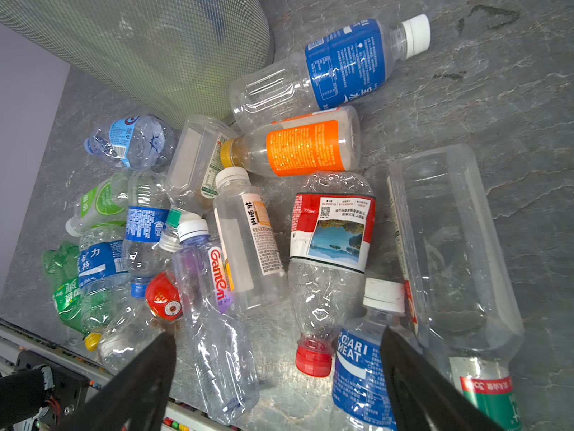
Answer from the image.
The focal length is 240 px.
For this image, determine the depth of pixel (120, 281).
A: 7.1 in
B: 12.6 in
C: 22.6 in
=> B: 12.6 in
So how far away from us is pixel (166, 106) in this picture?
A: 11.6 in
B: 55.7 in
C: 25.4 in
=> A: 11.6 in
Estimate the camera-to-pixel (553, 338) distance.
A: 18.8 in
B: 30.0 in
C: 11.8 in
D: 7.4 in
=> D: 7.4 in
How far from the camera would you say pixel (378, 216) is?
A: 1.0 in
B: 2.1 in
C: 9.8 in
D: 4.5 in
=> C: 9.8 in
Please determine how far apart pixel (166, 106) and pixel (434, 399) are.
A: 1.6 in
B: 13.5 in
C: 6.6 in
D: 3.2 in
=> B: 13.5 in
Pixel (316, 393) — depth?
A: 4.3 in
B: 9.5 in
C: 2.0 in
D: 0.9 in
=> B: 9.5 in
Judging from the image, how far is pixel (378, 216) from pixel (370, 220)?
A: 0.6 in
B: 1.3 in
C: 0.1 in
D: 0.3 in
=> B: 1.3 in
